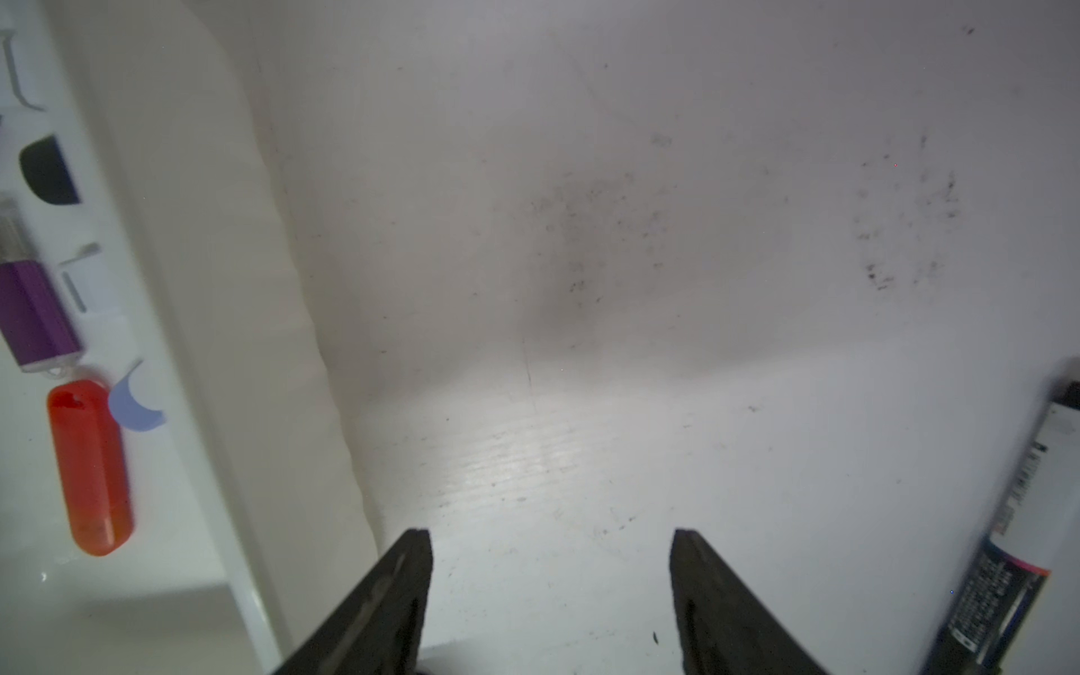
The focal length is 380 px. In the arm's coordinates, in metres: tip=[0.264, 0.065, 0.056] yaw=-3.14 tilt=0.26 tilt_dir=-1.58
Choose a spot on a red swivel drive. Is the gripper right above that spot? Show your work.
Red swivel drive: pixel (107, 479)
Spot straight below the gripper: (540, 450)
Gap right in the picture ≈ -0.161 m
Gap up in the picture ≈ -0.010 m
Picture right, in the arm's axes = (cos(yaw), sin(yaw)) = (cos(-3.14), sin(-3.14)) = (-1.000, -0.002)
Picture up, in the arm's axes = (-sin(yaw), cos(yaw)) = (0.002, -1.000)
Move = gap right × picture right + gap up × picture up = -0.161 × (-1.000, -0.002) + (-0.010) × (0.002, -1.000) = (0.161, 0.010) m
Goal = tip + move = (0.264, 0.065) + (0.161, 0.010) = (0.425, 0.075) m
Length of the move = √(0.161² + 0.010²) = 0.161 m
Lined up (within 0.02 m)? 0.161 ≥ 0.02, so no
